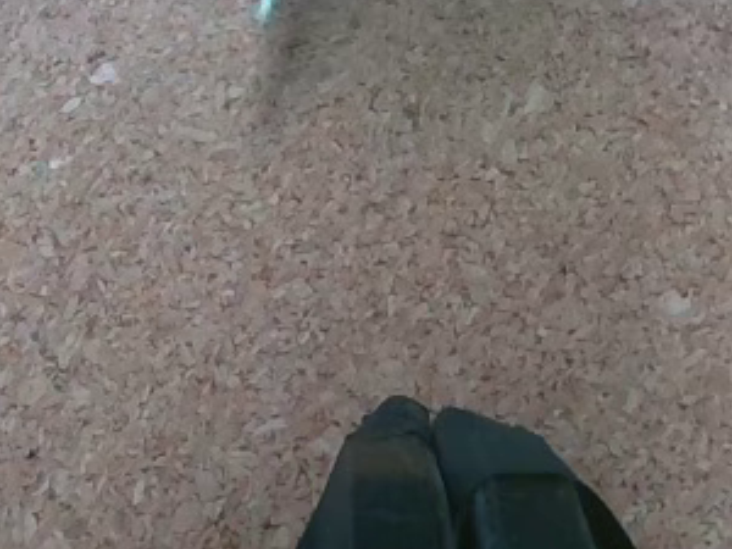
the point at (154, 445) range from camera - 10.7 centimeters
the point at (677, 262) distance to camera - 11.7 centimeters
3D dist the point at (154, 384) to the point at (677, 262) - 6.4 centimeters
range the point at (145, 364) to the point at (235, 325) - 1.2 centimeters
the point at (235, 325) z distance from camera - 11.6 centimeters
